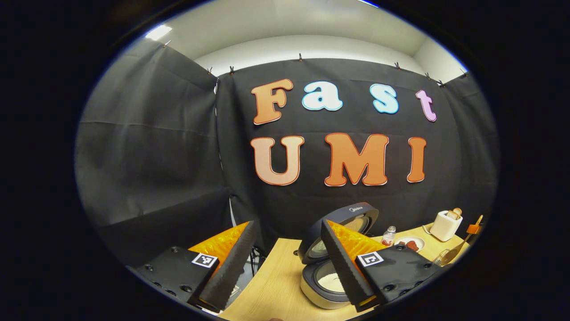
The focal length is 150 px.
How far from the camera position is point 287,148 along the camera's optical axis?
767 millimetres

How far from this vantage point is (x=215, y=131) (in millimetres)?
871

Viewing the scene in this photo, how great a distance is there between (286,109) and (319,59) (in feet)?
1.624

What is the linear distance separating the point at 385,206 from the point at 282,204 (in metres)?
0.625

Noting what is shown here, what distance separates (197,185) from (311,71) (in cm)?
101.6

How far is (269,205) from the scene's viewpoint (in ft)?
2.869

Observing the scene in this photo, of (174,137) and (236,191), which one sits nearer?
(174,137)

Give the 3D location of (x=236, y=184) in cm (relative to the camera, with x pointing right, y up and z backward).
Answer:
(-33.4, -17.2, -90.5)

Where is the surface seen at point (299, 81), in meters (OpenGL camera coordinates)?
(0.084, 0.548, -0.727)

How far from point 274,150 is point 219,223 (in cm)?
64.2

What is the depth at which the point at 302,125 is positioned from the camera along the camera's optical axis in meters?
0.734

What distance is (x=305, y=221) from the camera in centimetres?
78.8

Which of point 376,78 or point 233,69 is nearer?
point 376,78

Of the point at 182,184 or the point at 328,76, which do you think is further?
the point at 328,76

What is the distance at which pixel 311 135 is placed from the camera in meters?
0.721

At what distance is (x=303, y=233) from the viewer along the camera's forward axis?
798 mm

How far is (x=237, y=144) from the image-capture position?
88.0cm
